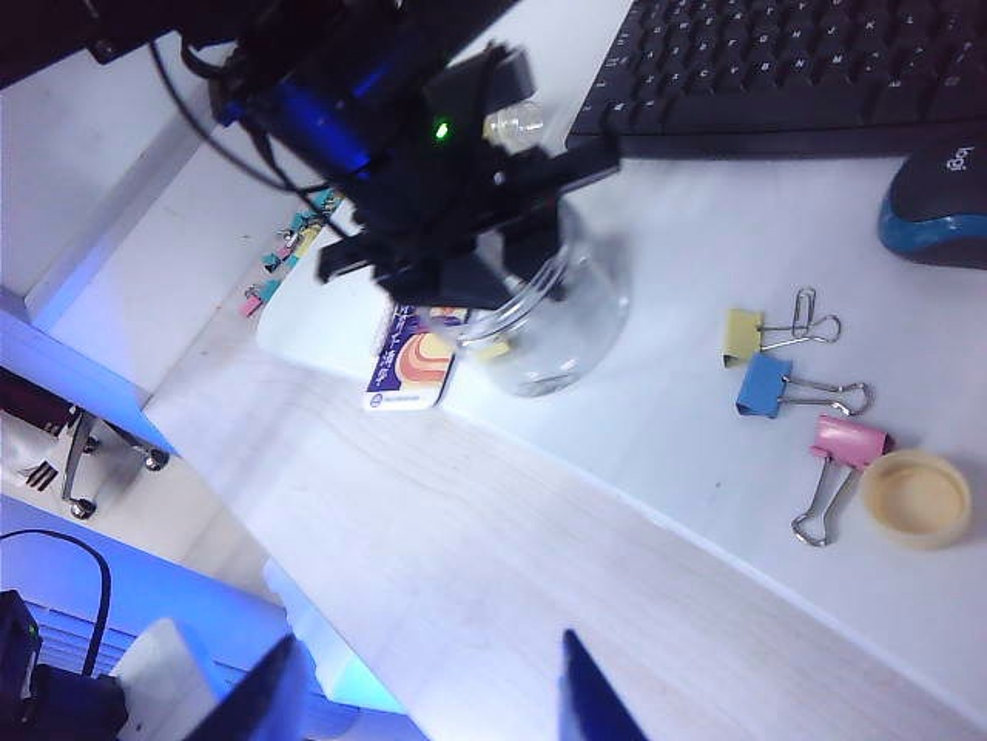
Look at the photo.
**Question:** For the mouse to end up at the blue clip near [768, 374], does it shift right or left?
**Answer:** Left

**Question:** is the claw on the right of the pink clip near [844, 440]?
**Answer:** No

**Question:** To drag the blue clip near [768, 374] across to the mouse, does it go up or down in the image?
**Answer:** Up

